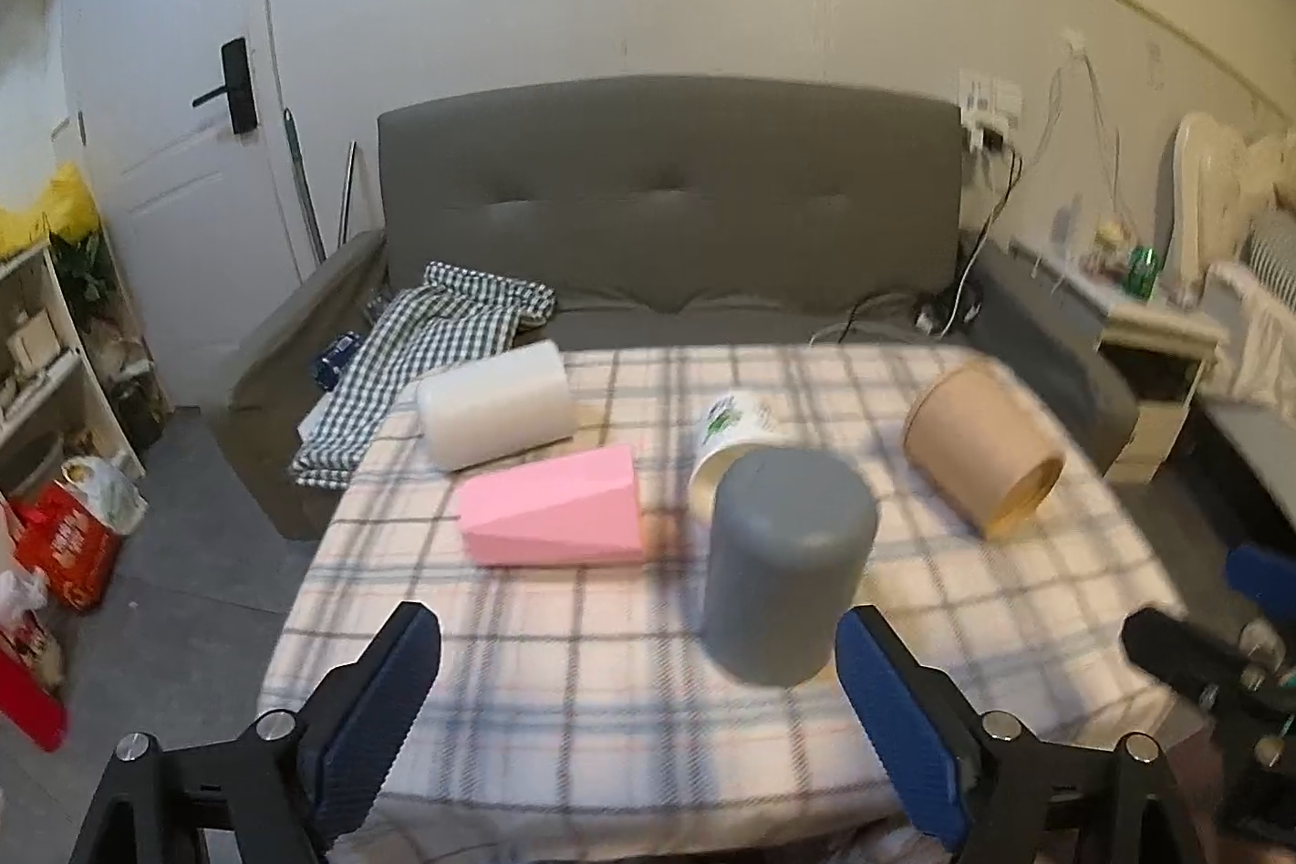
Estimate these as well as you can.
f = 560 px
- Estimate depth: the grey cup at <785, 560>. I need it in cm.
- 19.7cm, roughly.
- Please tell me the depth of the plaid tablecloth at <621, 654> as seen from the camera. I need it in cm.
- Depth: 27.0cm.
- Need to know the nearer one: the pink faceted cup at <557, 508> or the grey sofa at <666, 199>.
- The pink faceted cup is closer.
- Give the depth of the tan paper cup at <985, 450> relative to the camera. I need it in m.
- 0.288m.
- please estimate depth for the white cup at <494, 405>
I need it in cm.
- It's about 35.9cm away.
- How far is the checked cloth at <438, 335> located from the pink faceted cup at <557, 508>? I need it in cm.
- Around 68.9cm.
